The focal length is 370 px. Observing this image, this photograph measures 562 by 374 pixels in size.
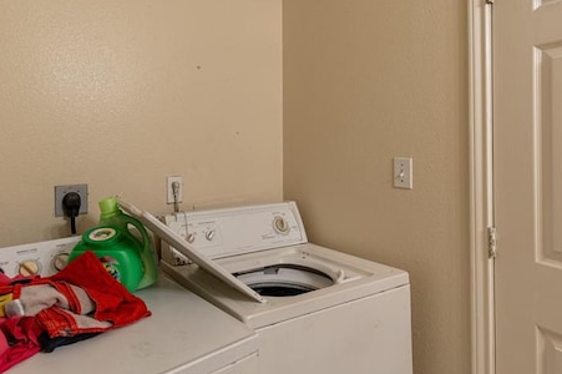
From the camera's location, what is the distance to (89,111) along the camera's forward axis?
4.95 ft

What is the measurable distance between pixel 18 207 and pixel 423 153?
5.29 feet

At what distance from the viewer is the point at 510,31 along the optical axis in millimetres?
1300

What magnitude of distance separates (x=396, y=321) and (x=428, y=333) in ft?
0.78

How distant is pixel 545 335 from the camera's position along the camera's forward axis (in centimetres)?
134

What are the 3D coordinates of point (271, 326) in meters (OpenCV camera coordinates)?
(-0.03, 0.39, 1.09)

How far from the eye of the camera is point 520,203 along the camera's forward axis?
1334 millimetres

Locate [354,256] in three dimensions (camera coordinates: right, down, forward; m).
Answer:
(0.33, 0.31, 1.82)

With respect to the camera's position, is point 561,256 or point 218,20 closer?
point 561,256

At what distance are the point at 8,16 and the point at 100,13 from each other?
36 cm

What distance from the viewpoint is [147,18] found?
5.39 feet

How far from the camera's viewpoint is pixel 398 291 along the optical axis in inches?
57.6

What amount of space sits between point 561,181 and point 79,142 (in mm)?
1724

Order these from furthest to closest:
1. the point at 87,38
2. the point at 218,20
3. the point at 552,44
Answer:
the point at 218,20 > the point at 87,38 > the point at 552,44

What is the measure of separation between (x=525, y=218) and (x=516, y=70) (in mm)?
481

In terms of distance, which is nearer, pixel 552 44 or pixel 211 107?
pixel 552 44

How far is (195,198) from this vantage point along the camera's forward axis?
6.08 feet

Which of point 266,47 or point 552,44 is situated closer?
point 552,44

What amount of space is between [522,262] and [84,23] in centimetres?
187

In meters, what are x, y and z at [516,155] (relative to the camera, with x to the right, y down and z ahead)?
(0.76, -0.11, 1.32)

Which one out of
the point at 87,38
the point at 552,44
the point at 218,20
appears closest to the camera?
the point at 552,44

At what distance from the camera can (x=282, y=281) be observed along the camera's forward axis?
1.70 metres

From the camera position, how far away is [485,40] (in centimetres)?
134
